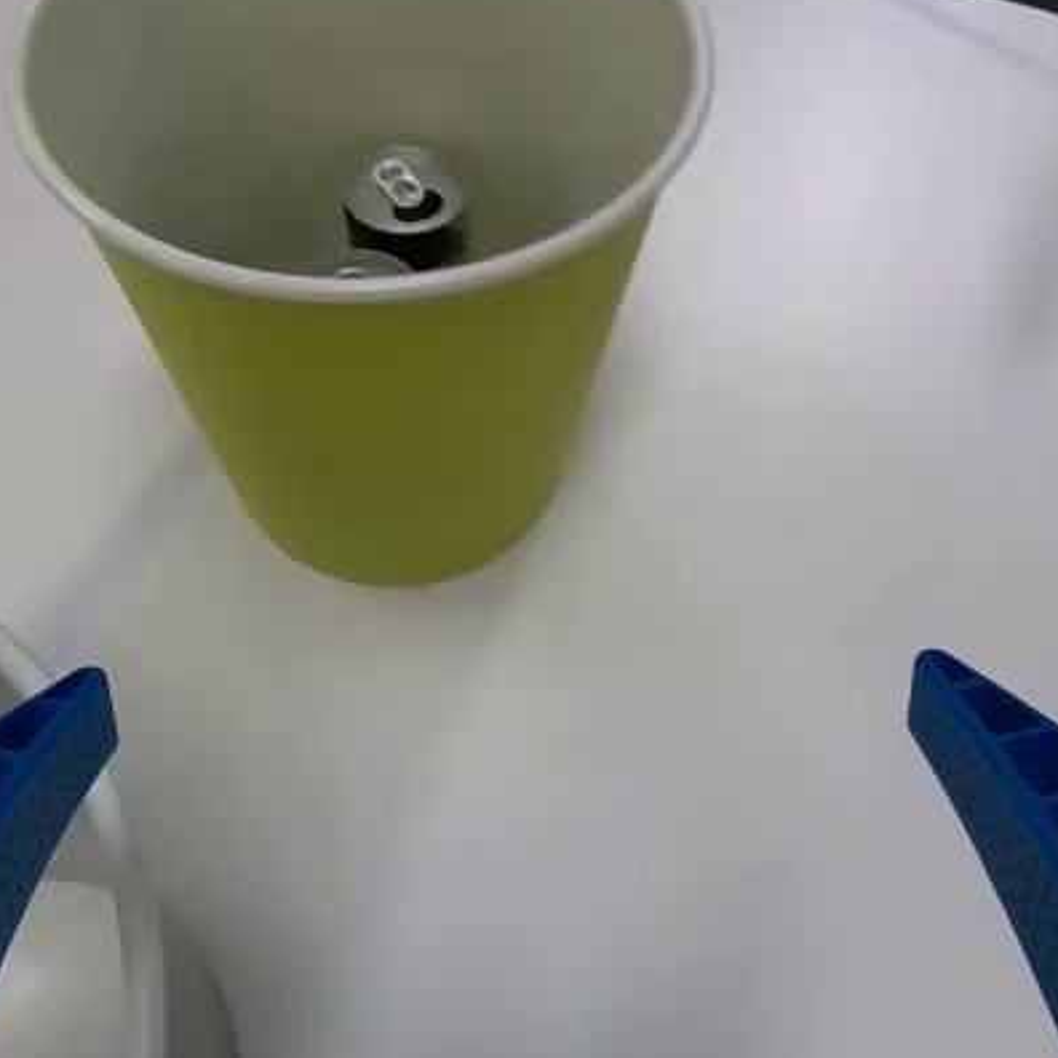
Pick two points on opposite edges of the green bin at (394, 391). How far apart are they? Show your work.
Actual span: about 19.7 cm
Edge pixels: (148, 337), (688, 1)
Span in pixels = sqrt((688 - 148)^2 + (337 - 1)^2) = 636 px
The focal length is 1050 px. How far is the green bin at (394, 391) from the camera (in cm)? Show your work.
Distance from the camera = focal length * actual span / span in pixels = 1050 * 19.7 / 636 = 32.5 cm
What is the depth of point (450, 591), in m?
0.46
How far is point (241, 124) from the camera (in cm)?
42.1
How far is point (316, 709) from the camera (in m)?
0.43
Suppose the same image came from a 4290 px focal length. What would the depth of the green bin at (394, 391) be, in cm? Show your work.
Distance from the camera = focal length * actual span / span in pixels = 4290 * 19.7 / 636 = 132.9 cm
